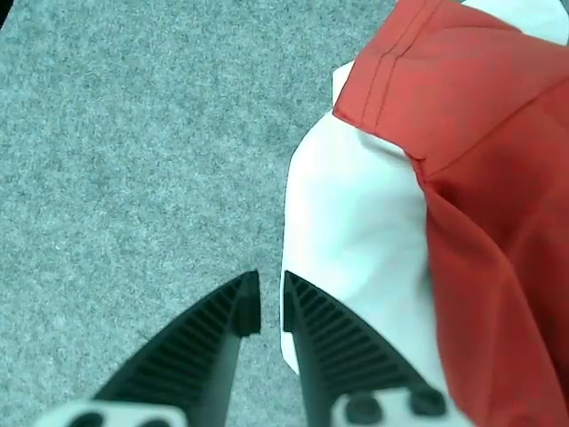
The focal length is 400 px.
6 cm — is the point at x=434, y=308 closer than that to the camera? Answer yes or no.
no

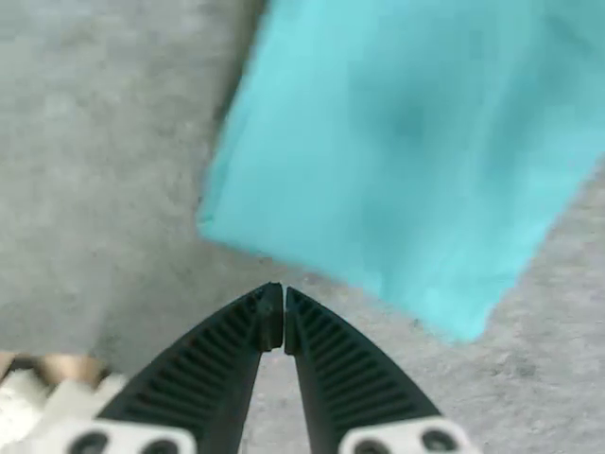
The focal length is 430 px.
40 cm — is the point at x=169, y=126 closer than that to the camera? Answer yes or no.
yes

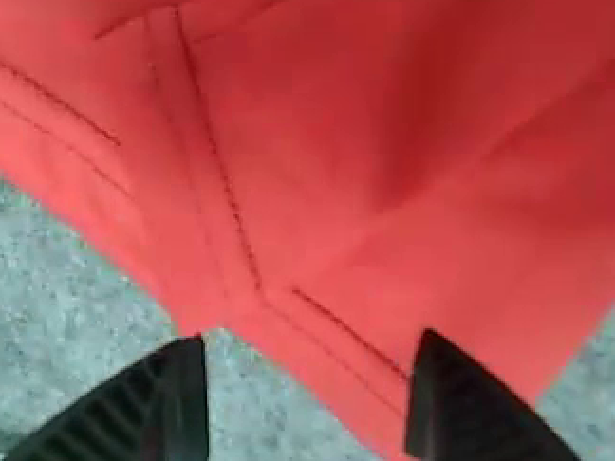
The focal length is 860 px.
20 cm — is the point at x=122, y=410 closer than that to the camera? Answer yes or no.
yes

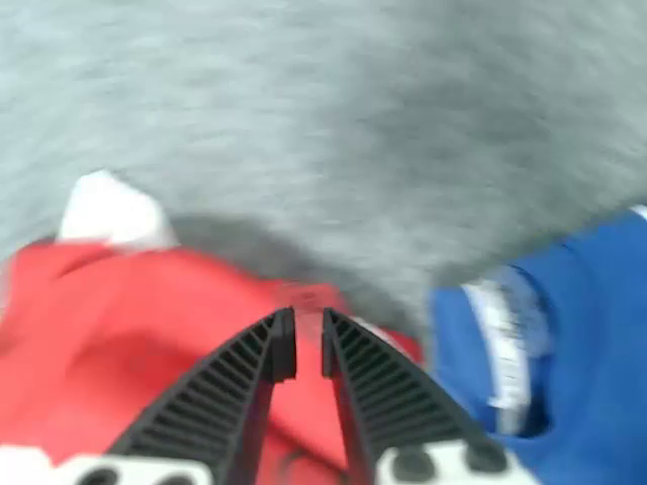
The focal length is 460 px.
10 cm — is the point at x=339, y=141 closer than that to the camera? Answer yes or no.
no

